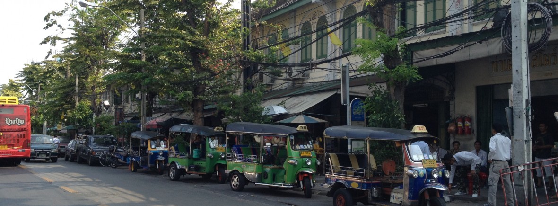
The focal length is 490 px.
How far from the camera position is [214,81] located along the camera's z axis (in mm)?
22625

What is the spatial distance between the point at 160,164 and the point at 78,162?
34.6ft

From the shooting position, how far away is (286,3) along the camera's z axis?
23.7 metres

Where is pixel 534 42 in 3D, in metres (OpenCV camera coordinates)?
(6.18, -1.47, 11.85)

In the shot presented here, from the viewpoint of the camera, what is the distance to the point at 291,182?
13492 mm

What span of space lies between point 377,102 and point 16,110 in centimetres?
1865

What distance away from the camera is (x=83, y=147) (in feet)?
92.3

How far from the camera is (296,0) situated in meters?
22.5

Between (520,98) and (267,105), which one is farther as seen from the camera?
(267,105)

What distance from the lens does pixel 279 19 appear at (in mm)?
24844

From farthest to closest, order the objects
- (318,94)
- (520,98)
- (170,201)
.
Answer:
(318,94), (170,201), (520,98)

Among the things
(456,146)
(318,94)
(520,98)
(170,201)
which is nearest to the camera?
(520,98)

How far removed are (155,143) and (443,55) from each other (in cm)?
1297

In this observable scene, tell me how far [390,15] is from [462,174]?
186 inches

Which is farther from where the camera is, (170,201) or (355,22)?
(355,22)

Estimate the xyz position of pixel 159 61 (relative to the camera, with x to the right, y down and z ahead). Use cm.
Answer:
(-581, -202, 2373)

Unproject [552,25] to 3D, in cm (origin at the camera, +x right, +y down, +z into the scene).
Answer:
(627, -177, 1123)

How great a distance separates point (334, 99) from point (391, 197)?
11367mm

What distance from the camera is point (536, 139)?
14.5 meters

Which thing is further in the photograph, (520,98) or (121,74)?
(121,74)

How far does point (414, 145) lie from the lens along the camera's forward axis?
10.3 metres

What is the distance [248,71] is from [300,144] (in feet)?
23.0

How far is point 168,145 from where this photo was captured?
70.6 ft
